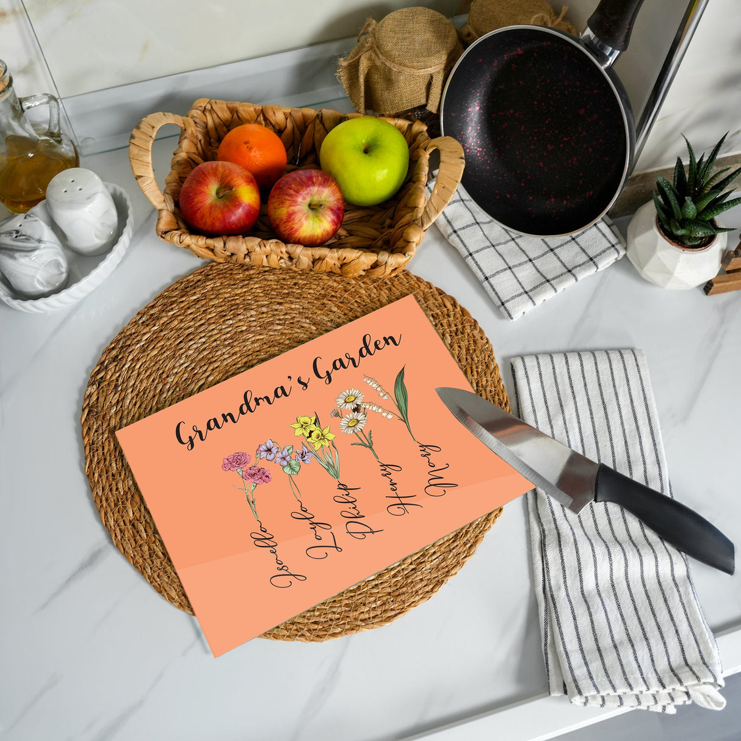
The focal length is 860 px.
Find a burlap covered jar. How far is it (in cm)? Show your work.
Location: (401, 62)
Edges: (350, 97), (453, 25)
Size in pixels = √((453 − 350)² + (97 − 25)²) = 126 px
Physical size ≈ 12.5 cm
Depth = focal length × physical size ÷ size in pixels = 860 × 12.5 ÷ 126 = 85.3 cm
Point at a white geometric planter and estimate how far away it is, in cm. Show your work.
Location: (669, 254)
Edges: (626, 234), (716, 275)
Size in pixels = √((716 − 626)² + (275 − 234)²) = 99 px
Physical size ≈ 9.6 cm
Depth = focal length × physical size ÷ size in pixels = 860 × 9.6 ÷ 99 = 83.4 cm
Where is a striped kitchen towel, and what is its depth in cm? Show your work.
Location: (609, 548)
Edges: (574, 353), (641, 705)
Size in pixels = √((641 − 574)² + (705 − 353)²) = 358 px
Physical size ≈ 30.7 cm
Depth = focal length × physical size ÷ size in pixels = 860 × 30.7 ÷ 358 = 73.7 cm
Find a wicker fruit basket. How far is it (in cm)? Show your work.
Location: (301, 140)
Edges: (132, 161), (440, 211)
Size in pixels = √((440 − 132)² + (211 − 161)²) = 312 px
Physical size ≈ 29.5 cm
Depth = focal length × physical size ÷ size in pixels = 860 × 29.5 ÷ 312 = 81.3 cm
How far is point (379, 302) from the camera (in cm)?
84.1
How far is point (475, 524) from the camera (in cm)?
76.1
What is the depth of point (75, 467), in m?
0.78
